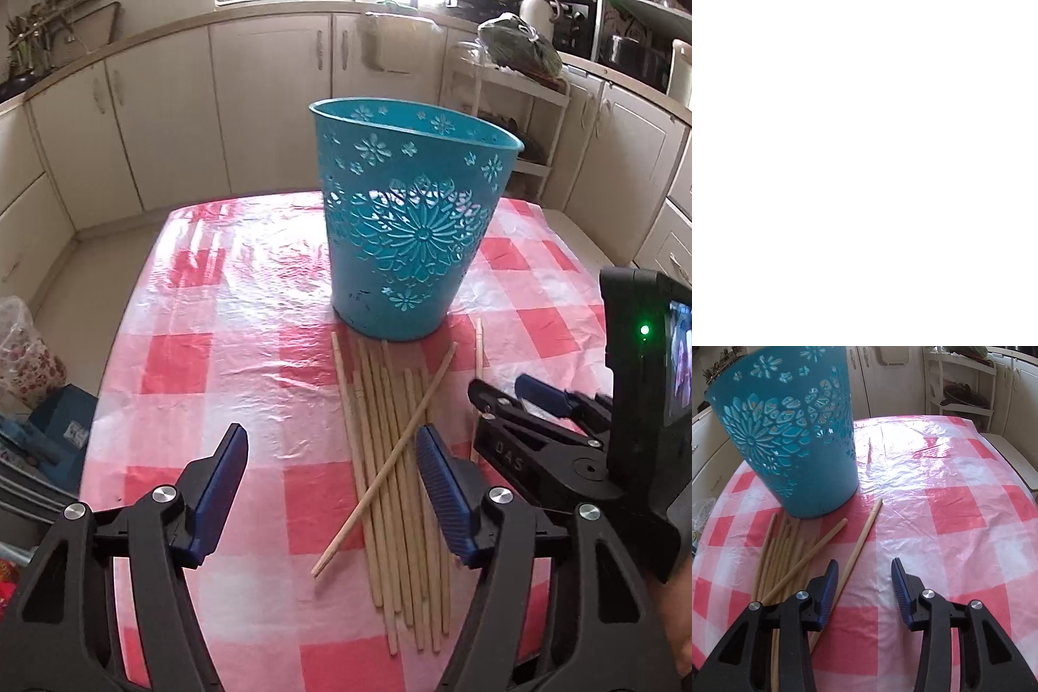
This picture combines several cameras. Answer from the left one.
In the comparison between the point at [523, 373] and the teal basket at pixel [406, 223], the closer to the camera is the teal basket at pixel [406, 223].
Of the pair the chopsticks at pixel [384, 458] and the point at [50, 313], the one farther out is the point at [50, 313].
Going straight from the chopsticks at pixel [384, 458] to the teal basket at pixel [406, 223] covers 0.141 m.
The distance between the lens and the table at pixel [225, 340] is 0.247 m.
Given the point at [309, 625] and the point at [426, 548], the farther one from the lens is the point at [426, 548].
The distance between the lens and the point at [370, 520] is 0.173 m.
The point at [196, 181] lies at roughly 0.994 m from the camera.
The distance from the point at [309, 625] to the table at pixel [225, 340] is 0.210 m.
